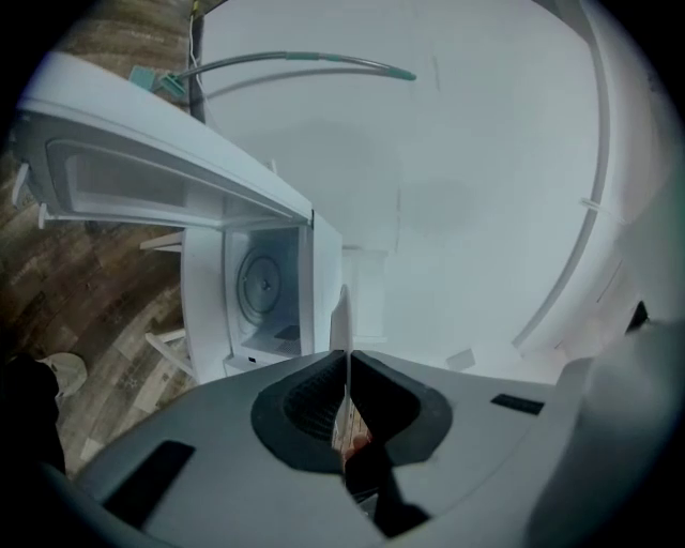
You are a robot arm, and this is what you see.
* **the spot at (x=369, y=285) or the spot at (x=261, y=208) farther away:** The spot at (x=369, y=285)
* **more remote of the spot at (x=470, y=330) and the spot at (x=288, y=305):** The spot at (x=470, y=330)
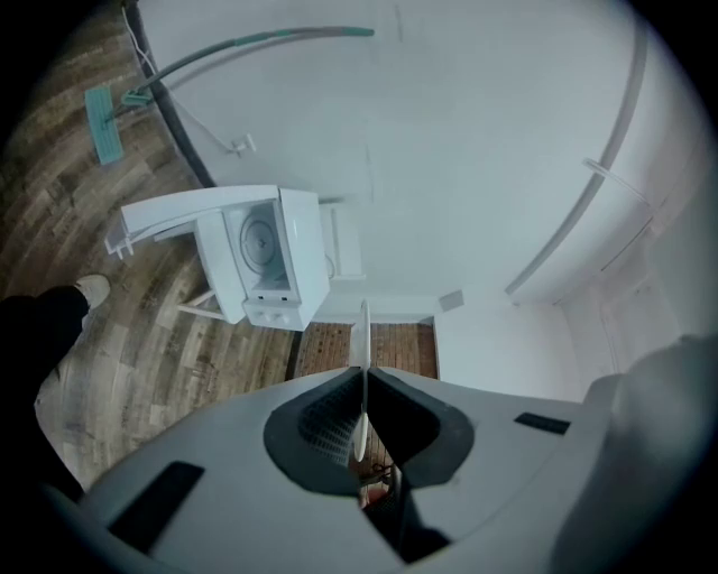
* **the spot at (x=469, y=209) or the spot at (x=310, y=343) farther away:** The spot at (x=310, y=343)
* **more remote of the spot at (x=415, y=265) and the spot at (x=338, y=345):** The spot at (x=338, y=345)
